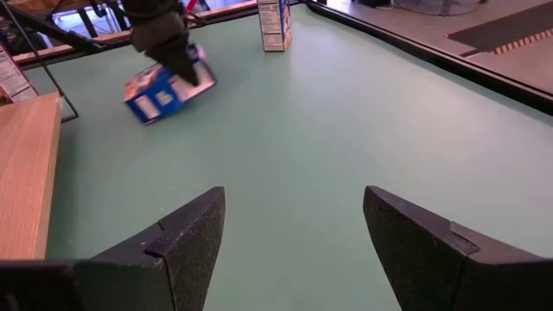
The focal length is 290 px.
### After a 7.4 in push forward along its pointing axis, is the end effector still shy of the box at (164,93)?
yes

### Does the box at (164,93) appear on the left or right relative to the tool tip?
left

